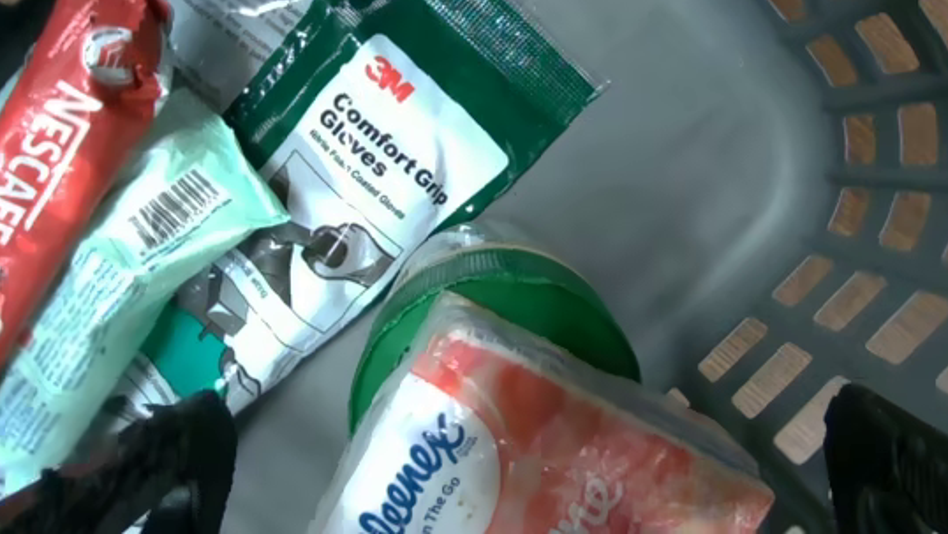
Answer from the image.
Q: If I'm the end effector, what's the offset to the green lid at pixel x=511, y=279 from my fingertips? Reply in plain English.
A: 1 cm to the left, 1 cm up and 3 cm forward, gripper frame.
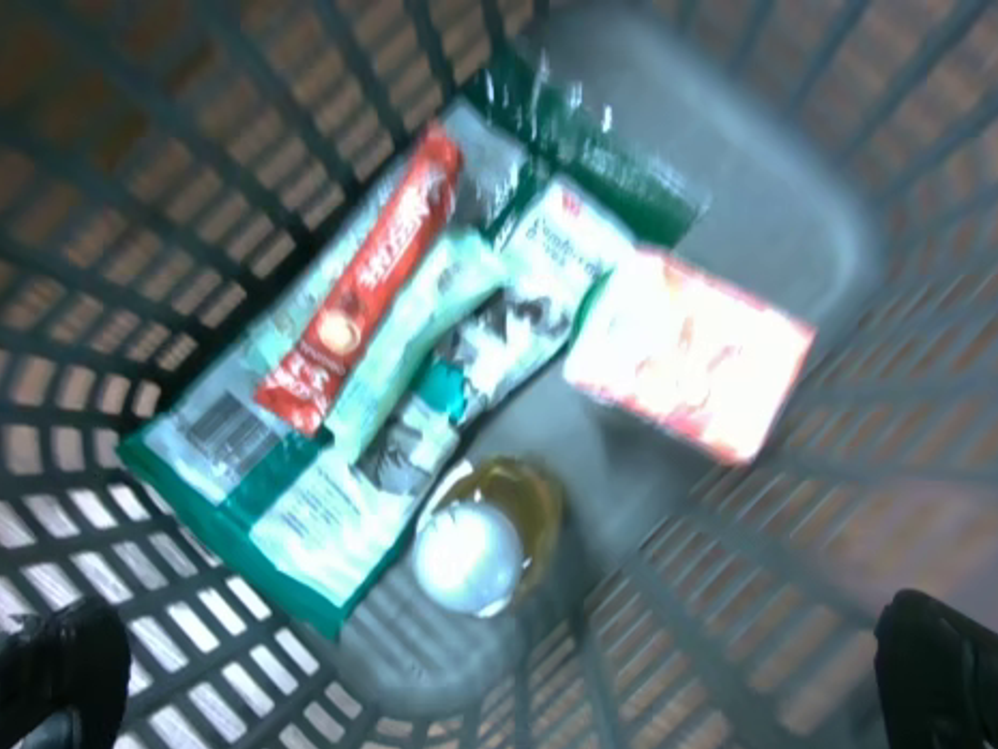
Q: If I'm the end effector, what's the offset to the basket at pixel x=108, y=157 from my fingertips? Reply in plain English.
A: 15 cm to the left, 4 cm up and 19 cm forward, gripper frame.
